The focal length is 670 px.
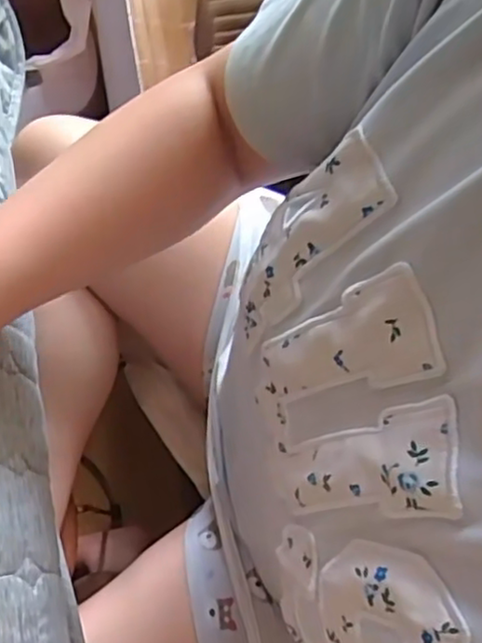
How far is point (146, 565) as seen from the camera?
61.7 cm

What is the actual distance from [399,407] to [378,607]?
3.30 inches

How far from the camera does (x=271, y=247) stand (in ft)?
1.198

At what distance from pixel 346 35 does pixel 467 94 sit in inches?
3.65

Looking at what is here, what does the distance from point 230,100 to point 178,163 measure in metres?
0.046

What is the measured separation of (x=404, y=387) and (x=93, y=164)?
0.222 meters

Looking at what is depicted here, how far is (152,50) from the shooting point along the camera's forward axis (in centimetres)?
87.6

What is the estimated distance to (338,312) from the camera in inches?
12.49

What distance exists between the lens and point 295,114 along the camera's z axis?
38.0 cm

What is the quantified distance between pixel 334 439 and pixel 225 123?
21.2cm

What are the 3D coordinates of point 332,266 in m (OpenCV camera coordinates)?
(0.039, -0.025, 0.325)

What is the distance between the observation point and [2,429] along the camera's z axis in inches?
15.44

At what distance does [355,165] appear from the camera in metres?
0.310

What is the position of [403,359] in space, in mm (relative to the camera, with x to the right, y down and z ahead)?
(64, 17, 294)

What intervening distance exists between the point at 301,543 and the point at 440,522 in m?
0.089

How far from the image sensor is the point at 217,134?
42.0 centimetres

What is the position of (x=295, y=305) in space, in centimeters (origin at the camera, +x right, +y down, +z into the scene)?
(2.4, -0.7, 34.6)

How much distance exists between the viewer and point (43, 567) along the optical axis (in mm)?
393
